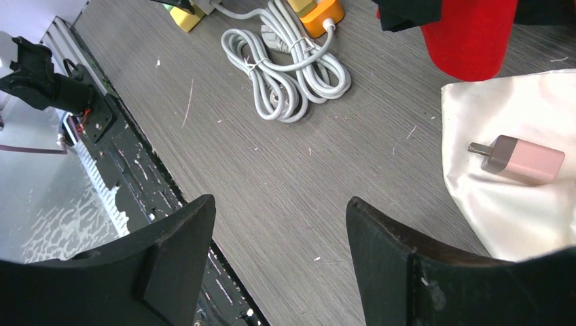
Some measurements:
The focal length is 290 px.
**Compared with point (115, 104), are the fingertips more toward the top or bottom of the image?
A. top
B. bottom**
B.

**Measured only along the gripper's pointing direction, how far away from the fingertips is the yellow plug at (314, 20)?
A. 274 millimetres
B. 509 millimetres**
A.

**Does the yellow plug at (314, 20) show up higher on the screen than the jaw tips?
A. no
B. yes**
B.

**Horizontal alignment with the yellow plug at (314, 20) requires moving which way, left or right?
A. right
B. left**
A.

